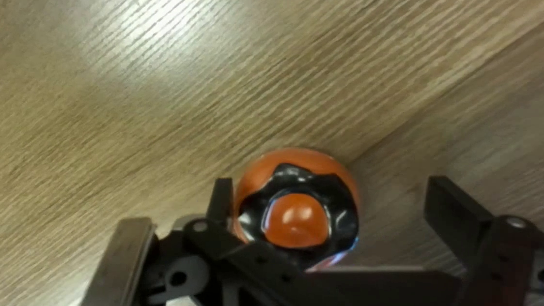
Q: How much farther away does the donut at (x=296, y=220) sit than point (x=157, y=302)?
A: 34mm
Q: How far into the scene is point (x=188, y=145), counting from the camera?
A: 192mm
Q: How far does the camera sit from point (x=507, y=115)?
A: 168mm
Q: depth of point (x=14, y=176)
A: 210mm
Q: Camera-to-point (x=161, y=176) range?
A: 202mm
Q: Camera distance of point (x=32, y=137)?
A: 202mm
